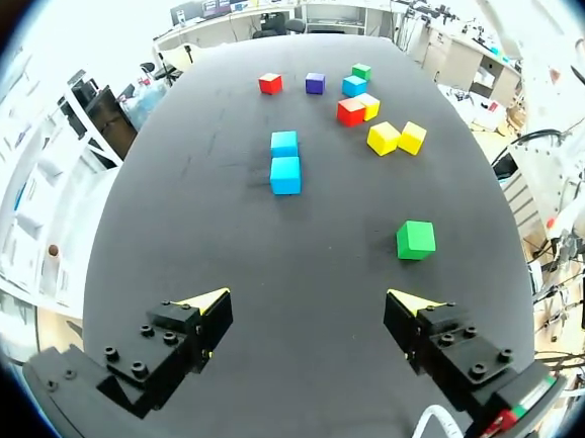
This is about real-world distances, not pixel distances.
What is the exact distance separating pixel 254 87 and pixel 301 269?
362 mm

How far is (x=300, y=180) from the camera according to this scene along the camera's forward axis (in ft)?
0.733

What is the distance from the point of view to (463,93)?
1.260m

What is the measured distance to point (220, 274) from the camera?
0.209 meters

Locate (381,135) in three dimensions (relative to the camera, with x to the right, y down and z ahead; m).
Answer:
(0.111, -0.107, 0.238)

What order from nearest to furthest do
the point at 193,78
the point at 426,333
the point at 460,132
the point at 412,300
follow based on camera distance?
the point at 426,333 < the point at 412,300 < the point at 460,132 < the point at 193,78

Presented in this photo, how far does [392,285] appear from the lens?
7.37 inches

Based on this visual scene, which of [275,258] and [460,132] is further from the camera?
[460,132]

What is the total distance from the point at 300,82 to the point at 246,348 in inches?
17.29

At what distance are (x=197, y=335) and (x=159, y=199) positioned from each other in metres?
0.247

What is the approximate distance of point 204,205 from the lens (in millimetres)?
246

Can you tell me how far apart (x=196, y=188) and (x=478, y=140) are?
2.191 m

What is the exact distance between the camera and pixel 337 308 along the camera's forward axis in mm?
185

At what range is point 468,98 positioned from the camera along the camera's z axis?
48.49 inches

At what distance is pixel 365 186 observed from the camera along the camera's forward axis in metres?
0.240

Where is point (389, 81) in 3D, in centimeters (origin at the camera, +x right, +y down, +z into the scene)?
(20.4, -29.8, 35.5)

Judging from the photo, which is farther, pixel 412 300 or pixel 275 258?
pixel 275 258

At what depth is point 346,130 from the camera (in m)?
0.284

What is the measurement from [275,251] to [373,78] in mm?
411

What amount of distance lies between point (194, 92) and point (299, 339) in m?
0.510

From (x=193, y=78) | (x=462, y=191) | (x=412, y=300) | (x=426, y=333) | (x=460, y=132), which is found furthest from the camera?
(x=193, y=78)

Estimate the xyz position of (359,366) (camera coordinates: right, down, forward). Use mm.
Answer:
(60, 139, 157)

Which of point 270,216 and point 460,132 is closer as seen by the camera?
point 270,216
